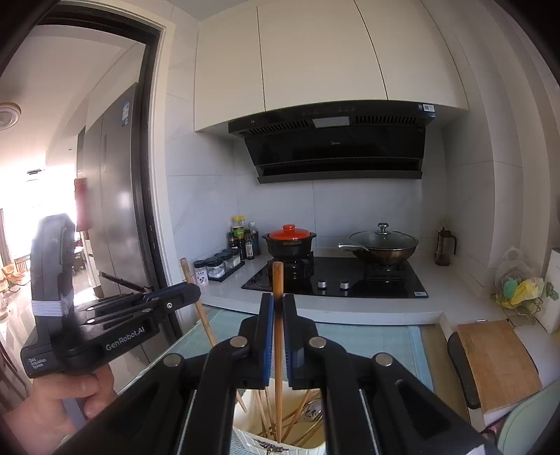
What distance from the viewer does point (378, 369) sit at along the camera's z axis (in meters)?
0.060

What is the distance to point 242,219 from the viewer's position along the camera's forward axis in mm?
1256

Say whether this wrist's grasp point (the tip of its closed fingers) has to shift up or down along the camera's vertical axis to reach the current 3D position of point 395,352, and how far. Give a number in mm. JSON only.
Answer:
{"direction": "down", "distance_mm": 279}

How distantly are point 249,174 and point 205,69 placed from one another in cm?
69.7

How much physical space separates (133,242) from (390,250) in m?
1.126

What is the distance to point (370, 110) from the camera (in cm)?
64.5

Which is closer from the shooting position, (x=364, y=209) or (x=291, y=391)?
(x=291, y=391)

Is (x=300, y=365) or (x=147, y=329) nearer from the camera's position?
(x=300, y=365)

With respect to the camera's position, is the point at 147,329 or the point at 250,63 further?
the point at 250,63

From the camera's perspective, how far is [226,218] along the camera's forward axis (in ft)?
3.964

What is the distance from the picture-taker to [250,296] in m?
0.806

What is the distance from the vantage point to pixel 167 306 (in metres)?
0.161

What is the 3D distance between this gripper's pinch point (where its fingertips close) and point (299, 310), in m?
0.611

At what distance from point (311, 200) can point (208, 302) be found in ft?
2.498

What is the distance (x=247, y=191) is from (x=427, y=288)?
109.8cm

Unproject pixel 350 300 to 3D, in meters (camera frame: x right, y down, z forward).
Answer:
(0.259, 0.205, 0.707)

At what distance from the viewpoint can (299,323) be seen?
8.9 centimetres

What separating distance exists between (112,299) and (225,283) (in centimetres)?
77.6

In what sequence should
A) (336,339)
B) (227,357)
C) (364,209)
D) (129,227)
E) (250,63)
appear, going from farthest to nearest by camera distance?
1. (364,209)
2. (129,227)
3. (250,63)
4. (336,339)
5. (227,357)

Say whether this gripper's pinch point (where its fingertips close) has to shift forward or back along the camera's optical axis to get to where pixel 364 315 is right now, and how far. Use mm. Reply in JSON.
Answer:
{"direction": "forward", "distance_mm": 495}

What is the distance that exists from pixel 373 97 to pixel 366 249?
23.04 inches

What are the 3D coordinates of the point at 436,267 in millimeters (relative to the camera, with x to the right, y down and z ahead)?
(795, 126, 850)

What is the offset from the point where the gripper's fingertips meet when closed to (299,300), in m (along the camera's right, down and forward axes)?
(0.082, 0.173, 0.622)

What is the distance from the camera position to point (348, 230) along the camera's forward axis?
3.772ft

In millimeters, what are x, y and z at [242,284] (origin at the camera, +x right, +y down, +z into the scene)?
(-149, 185, 917)

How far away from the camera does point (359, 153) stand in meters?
0.898

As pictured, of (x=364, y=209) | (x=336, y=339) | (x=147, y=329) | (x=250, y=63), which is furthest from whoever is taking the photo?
(x=364, y=209)
